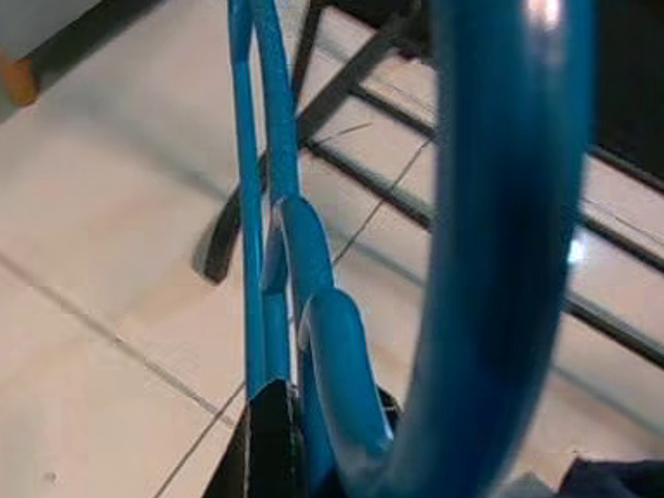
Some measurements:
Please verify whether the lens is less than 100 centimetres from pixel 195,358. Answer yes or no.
yes

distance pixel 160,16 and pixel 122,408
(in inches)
24.7 inches

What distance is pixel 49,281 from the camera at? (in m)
0.806 metres

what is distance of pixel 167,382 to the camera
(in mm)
764 millimetres

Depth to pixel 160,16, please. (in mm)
1074 millimetres

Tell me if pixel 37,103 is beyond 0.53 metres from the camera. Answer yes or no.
yes

